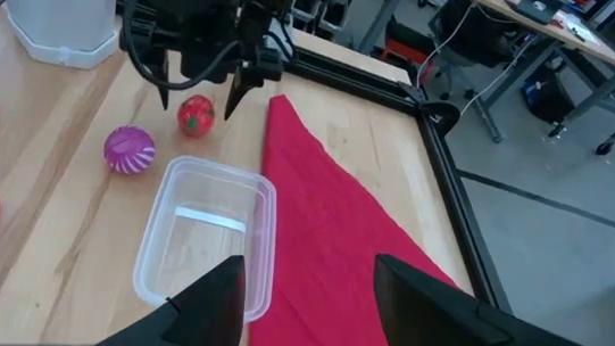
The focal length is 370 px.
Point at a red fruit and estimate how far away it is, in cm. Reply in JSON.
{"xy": [197, 114], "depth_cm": 46.4}
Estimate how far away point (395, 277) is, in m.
0.09
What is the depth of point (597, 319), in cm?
197.7
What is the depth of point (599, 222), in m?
2.65
